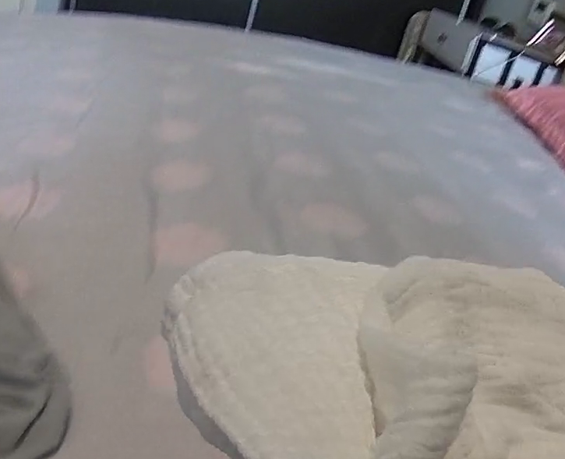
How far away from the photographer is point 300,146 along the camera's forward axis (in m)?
0.81

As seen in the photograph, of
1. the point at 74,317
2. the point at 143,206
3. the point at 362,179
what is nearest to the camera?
the point at 74,317

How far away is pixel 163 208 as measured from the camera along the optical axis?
1.901ft

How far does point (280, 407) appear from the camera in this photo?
0.377 ft

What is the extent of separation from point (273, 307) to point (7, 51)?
1.09m

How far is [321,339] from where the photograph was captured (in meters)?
0.14

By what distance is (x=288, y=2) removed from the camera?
92.07 inches

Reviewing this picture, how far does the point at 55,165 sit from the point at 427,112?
77.5cm

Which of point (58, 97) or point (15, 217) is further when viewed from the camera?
point (58, 97)

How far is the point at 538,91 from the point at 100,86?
0.98m

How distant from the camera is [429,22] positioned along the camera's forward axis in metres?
2.11

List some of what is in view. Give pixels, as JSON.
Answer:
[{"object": "cream crinkled cloth", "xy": [544, 372]}]

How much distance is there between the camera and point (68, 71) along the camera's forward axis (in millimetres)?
933

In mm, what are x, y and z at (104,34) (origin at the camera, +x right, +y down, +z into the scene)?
(-394, -440, 1197)

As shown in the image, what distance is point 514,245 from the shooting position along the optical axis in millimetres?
703

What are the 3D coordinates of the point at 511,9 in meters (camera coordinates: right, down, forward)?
(0.927, -0.979, 2.233)

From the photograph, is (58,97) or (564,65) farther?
(564,65)

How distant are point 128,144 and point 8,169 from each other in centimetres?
15.8
